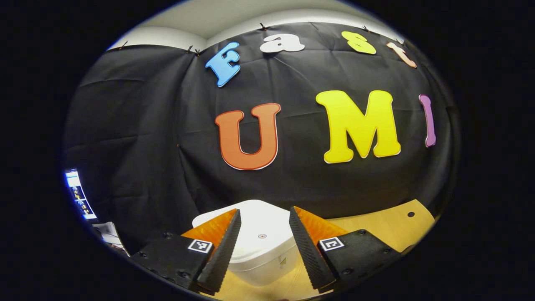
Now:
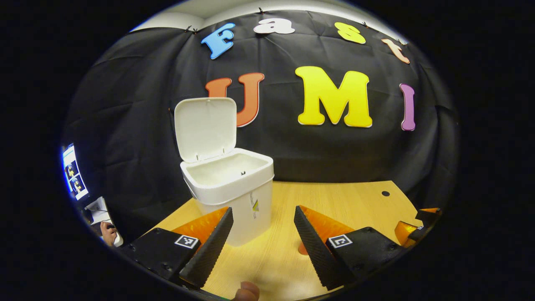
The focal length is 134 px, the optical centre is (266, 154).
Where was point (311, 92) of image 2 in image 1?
[336, 124]
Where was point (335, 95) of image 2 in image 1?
[362, 123]
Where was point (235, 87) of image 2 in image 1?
[248, 122]
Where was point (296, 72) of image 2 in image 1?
[317, 99]
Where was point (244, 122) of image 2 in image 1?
[262, 164]
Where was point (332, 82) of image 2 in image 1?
[357, 108]
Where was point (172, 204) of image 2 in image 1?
hidden
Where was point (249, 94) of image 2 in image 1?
[266, 130]
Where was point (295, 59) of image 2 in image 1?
[313, 83]
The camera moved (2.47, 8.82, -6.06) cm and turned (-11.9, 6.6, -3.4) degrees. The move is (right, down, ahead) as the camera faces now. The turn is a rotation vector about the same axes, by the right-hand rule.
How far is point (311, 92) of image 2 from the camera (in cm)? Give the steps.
In image 1: (336, 124)
Lens distortion: too large to triangulate
Estimated depth ≈ 45.9 cm
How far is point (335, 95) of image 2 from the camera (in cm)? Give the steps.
In image 1: (362, 123)
Lens distortion: too large to triangulate
Estimated depth ≈ 43.6 cm
